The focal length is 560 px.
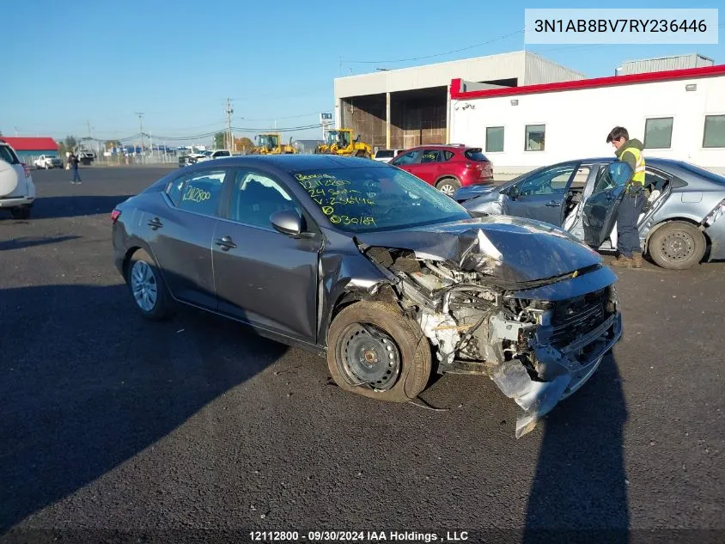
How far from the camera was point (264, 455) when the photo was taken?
325cm

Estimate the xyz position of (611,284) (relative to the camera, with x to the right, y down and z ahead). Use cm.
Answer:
(172, 9, 386)

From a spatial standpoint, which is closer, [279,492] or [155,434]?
[279,492]

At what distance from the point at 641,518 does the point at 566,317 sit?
1.20 metres

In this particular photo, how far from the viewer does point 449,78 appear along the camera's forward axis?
4134cm

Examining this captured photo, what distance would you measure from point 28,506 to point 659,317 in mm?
5567

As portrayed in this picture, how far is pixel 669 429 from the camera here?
136 inches

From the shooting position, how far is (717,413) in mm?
3645

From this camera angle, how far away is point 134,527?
8.70ft

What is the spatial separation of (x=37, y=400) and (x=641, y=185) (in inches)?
274

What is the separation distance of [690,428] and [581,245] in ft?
4.48

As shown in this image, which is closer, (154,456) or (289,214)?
(154,456)

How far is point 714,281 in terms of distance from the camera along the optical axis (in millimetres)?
7063

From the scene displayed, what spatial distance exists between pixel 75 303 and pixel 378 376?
4.28m

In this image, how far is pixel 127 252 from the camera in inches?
224

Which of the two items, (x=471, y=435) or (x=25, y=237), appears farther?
(x=25, y=237)

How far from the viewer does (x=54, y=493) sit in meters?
2.90

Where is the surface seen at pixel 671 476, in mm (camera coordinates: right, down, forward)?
(1644, 1088, 2975)

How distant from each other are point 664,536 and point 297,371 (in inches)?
106

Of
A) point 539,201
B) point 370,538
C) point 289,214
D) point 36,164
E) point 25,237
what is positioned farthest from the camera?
point 36,164

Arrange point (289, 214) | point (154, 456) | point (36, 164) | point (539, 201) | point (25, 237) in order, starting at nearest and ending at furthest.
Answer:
1. point (154, 456)
2. point (289, 214)
3. point (539, 201)
4. point (25, 237)
5. point (36, 164)

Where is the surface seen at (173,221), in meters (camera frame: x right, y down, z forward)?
(-1.72, -0.46, 5.11)

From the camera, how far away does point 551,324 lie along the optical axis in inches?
132
